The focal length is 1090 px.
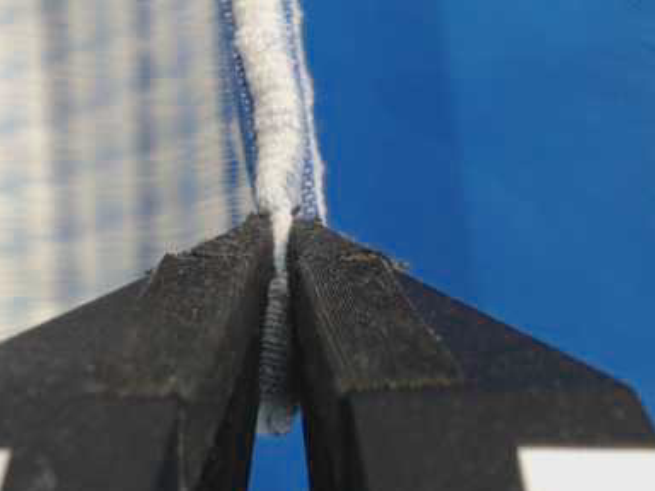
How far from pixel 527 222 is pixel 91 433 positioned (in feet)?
0.48

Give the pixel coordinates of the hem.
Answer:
(272,60)

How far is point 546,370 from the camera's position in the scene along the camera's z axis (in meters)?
0.10

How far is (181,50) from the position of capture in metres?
0.22

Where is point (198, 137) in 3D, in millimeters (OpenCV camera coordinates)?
(-26, -22, 221)

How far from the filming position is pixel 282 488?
210 millimetres

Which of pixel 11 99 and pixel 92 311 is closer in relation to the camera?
pixel 92 311

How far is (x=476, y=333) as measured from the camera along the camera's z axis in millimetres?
108

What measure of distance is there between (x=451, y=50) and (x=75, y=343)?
135mm

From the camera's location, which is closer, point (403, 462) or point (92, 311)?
point (403, 462)

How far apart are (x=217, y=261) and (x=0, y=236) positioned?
114 millimetres

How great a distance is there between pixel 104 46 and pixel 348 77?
0.05 meters

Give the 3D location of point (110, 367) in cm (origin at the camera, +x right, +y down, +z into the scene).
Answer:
(-1.9, 1.1, 9.5)

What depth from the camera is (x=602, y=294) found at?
0.689ft

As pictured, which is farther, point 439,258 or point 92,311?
point 439,258

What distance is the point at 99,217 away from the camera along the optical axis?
0.723ft

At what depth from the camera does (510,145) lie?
21.4cm

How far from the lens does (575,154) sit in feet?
0.70
